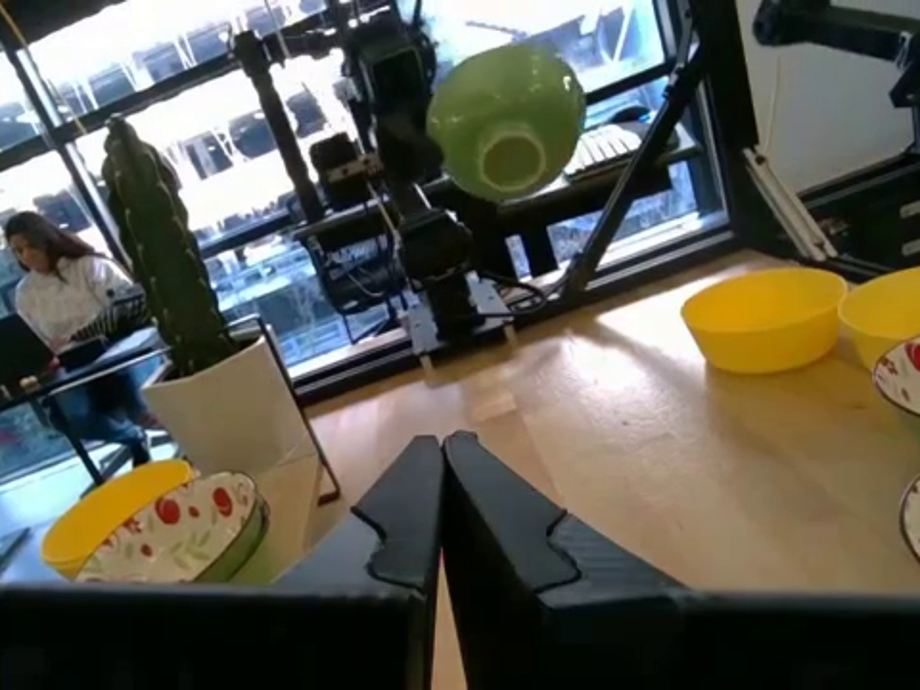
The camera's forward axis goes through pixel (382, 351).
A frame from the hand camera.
xyz of the cactus relative to the camera, in mm, axes x right, y down, z forward. (-220, -138, 571)
